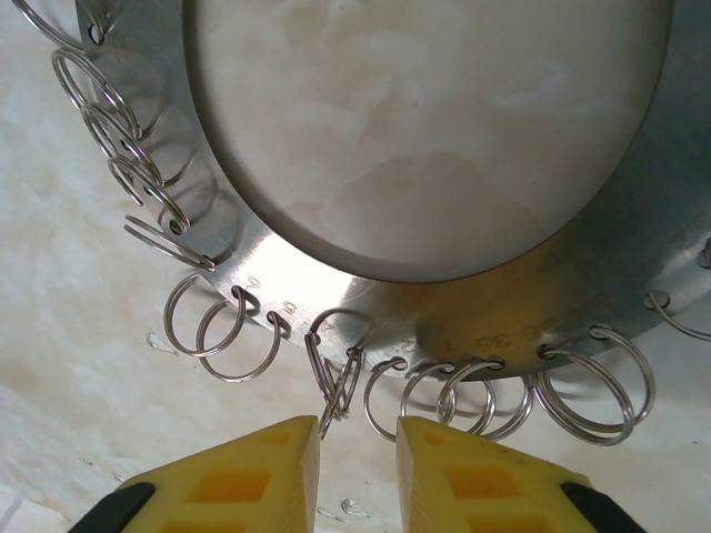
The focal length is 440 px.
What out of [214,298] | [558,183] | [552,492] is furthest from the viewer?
[214,298]

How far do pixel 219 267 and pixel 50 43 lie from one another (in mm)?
66

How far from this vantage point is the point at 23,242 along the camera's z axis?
134 mm

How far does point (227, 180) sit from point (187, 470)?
6.4cm

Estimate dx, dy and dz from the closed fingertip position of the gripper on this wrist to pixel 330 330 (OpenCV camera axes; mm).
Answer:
(-7, -20, 20)

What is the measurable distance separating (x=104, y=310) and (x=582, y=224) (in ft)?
0.443

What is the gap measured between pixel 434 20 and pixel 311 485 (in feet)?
0.300

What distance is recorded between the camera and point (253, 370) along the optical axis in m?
0.127

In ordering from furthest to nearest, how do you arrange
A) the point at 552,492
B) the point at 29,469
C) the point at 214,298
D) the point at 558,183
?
the point at 29,469, the point at 214,298, the point at 558,183, the point at 552,492

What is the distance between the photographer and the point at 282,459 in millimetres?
71

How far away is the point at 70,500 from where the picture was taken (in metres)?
0.195

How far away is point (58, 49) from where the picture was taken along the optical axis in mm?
103

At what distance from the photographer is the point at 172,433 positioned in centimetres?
15.2

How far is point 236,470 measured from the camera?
0.231ft

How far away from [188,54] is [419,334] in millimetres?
81

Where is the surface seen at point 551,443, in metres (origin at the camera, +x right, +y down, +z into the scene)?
(0.049, 0.043, 0.108)

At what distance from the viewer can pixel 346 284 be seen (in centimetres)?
10.6

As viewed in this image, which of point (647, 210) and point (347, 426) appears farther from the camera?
point (347, 426)

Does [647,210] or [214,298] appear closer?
[647,210]

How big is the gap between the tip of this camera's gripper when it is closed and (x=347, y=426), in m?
0.034

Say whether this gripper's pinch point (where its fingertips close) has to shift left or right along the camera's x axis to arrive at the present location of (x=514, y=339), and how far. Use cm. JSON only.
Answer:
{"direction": "right", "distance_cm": 3.5}

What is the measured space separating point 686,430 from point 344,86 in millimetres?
105

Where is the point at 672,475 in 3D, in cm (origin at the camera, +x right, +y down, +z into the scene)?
(7.5, 4.8, 10.2)

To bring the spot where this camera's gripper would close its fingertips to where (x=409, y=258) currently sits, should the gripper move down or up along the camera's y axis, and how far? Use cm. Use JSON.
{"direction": "up", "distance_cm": 3.8}

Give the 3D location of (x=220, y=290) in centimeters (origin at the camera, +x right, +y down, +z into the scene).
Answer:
(-3.7, 0.5, 11.9)

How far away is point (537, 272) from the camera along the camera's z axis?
0.090 meters
